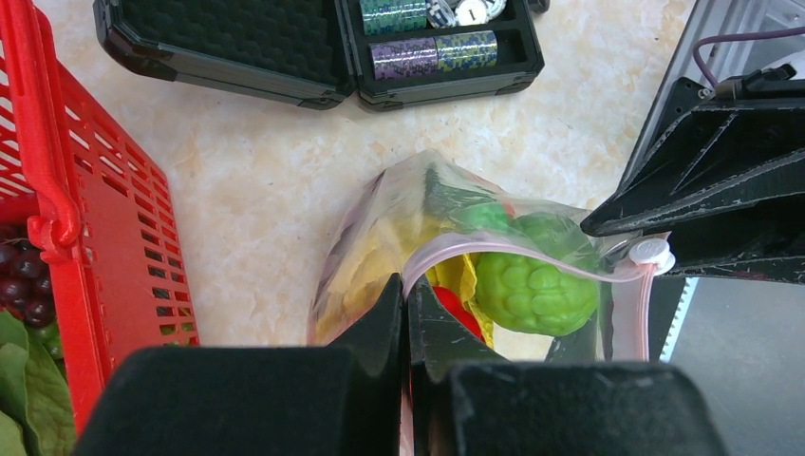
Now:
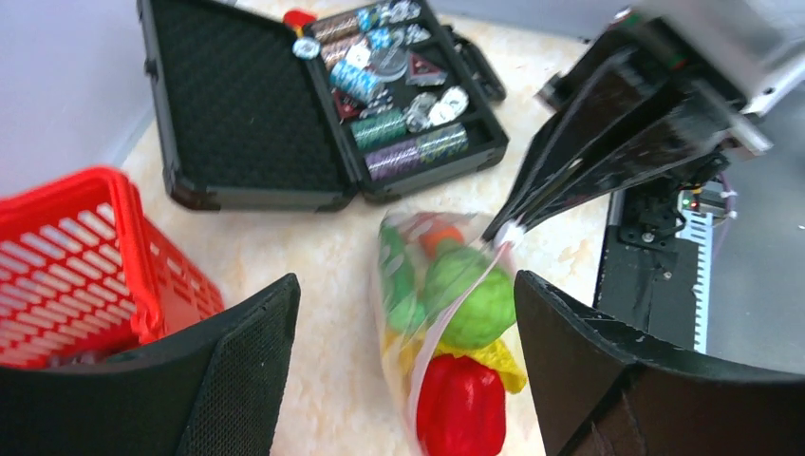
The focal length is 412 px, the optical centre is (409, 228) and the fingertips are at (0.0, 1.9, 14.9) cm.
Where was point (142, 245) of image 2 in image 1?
[50, 102]
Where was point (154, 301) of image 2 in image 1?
[67, 200]
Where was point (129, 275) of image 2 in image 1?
[28, 156]
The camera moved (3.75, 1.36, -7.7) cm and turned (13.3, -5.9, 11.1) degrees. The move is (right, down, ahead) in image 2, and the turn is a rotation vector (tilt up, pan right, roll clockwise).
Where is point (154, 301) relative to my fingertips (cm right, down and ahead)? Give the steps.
Match in image 1: (67, 200)
Lens distortion: small
With the camera's turn undone = (67, 200) rotated by (-13.3, 5.9, -11.1) degrees = (135, 354)
Parallax in y = 354 - 301 = 53 px
Pixels from centre = 354 - 228 = 126 px
Depth = (focal length * move down - pixels from centre * move ahead) / parallax = (412 * 1.36 - 126 * (-7.7)) / 53 = (560.32 - (-970.2)) / 53 = 1530.52 / 53 = 28.9 cm
Right of the camera ≈ -18.1 cm
Down from the camera ≈ 5.2 cm
Offset = (right, down, depth) - fingertips = (-18.1, 5.2, 28.9) - (0.0, 1.9, 14.9) = (-18.1, 3.3, 14.0) cm
Between the fingers? no
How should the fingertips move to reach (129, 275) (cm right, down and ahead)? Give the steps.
Match in image 1: (28, 156)
Lens distortion: small
With the camera's turn undone = (28, 156) rotated by (-13.3, 5.9, -11.1) degrees = (101, 319)
Parallax in y = 319 - 275 = 44 px
Pixels from centre = 319 - 228 = 91 px
Depth = (focal length * move down - pixels from centre * move ahead) / parallax = (412 * 1.36 - 91 * (-7.7)) / 44 = (560.32 - (-700.7)) / 44 = 1261.02 / 44 = 28.7 cm
Right of the camera ≈ -19.8 cm
Down from the camera ≈ 3.3 cm
Offset = (right, down, depth) - fingertips = (-19.8, 3.3, 28.7) - (0.0, 1.9, 14.9) = (-19.8, 1.4, 13.8) cm
Between the fingers? no
